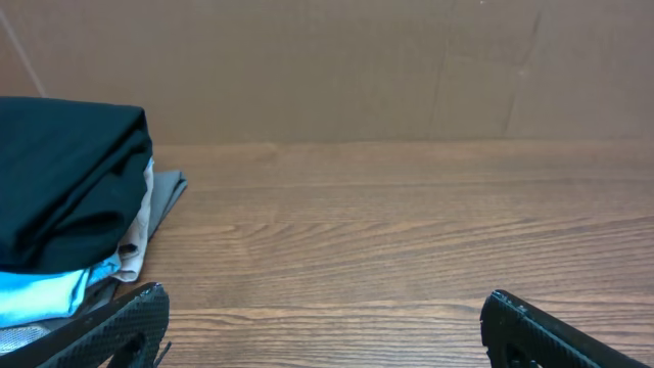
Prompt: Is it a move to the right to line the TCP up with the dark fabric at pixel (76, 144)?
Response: No

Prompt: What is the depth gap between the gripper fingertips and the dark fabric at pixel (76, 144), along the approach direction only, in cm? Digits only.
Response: 22.7

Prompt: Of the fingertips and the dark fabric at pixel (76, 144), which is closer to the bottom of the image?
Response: The fingertips

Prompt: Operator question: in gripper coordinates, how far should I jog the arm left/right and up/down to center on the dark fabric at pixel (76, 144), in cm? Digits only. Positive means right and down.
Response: (-24.0, 3.1)

